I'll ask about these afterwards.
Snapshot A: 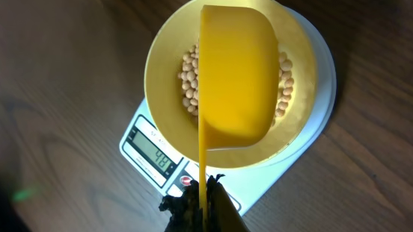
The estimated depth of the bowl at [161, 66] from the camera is 18.9 cm.
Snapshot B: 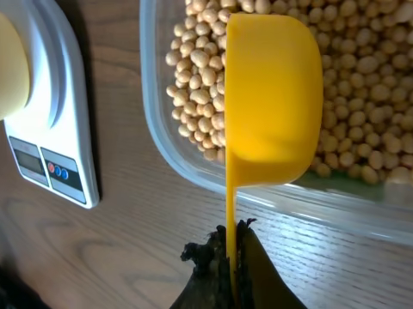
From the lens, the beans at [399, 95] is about 10.9 cm away.
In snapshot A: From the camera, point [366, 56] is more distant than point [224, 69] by 11.4 cm.
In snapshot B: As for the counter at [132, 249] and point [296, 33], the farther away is the counter at [132, 249].
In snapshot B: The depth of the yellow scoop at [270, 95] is 8.4 cm.
